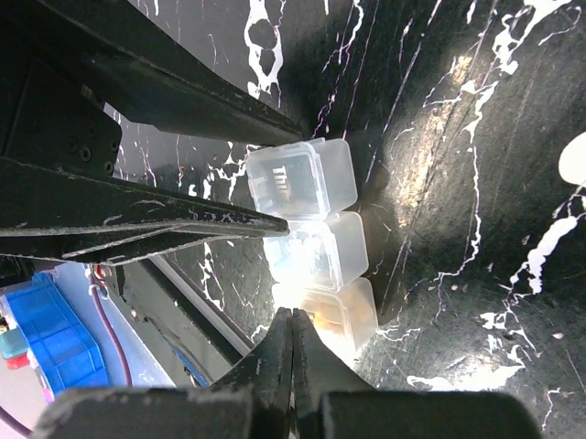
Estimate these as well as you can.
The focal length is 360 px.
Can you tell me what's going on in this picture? Black gripper fingers are reaching toward a row of small translucent plastic boxes on a black surface with white marble-like veins.
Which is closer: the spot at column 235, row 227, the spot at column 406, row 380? The spot at column 235, row 227 is closer.
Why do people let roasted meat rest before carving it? Resting helps the meat hold on to its juices when it is cut.
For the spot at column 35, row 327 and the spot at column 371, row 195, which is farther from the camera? The spot at column 35, row 327 is further away.
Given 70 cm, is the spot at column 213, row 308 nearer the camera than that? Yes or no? Yes
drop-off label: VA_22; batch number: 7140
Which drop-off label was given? The drop-off label is VA_22.
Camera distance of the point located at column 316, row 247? The depth is 14 cm.
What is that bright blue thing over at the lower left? It looks like a blue plastic basket or bin.
